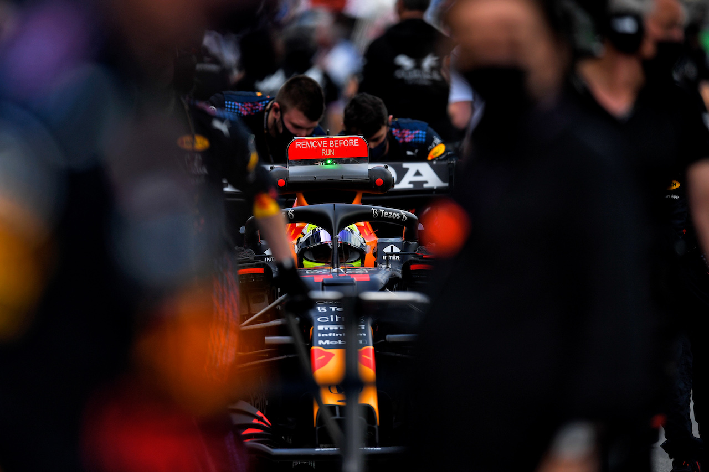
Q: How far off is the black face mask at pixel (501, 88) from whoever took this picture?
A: Approx. 228.0 centimetres.
